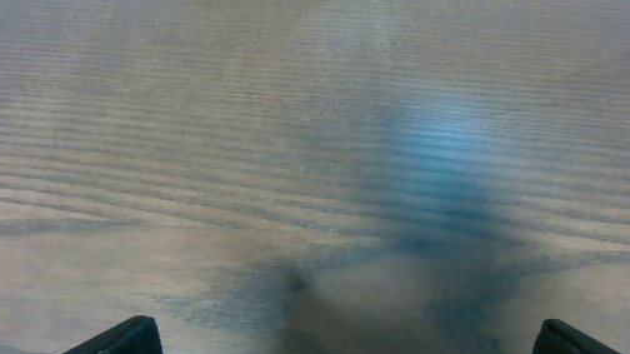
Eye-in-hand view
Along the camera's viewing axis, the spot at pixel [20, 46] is 27.4 cm out.
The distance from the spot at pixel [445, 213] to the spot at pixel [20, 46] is 28.2 cm.
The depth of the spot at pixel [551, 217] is 18.9 cm.
